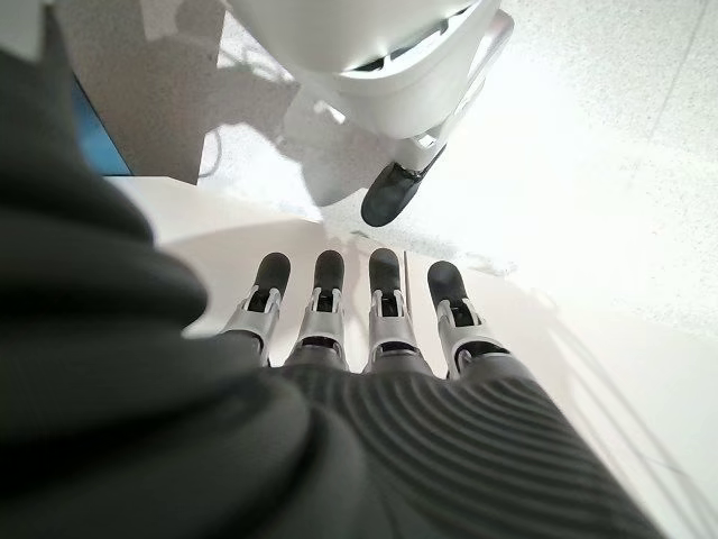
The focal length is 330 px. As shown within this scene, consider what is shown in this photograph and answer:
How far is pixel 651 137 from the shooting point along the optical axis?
49.1 cm

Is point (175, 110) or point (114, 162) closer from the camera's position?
point (114, 162)

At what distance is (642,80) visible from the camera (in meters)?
0.474

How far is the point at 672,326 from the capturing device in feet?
1.732

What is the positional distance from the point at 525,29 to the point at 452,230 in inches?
12.02

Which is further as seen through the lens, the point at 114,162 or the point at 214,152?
the point at 214,152

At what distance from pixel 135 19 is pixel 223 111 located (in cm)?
22.4

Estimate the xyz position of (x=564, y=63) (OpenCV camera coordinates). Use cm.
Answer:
(34.3, -30.4, 48.9)

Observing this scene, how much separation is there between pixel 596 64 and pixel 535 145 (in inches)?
5.08

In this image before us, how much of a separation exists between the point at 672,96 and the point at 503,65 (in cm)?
24.3

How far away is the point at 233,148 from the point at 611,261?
2.149ft

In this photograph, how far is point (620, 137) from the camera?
1.637 feet

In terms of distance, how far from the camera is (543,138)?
1.704 ft

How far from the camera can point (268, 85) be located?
1.839 ft

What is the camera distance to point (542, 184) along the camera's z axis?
0.535 meters

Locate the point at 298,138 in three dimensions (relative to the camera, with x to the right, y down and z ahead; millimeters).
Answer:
(-53, -225, 569)

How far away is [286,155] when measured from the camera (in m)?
0.578

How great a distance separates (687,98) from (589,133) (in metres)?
0.134

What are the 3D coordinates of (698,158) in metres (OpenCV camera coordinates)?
(0.546, -0.167, 0.484)

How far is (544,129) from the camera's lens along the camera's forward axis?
0.516 metres
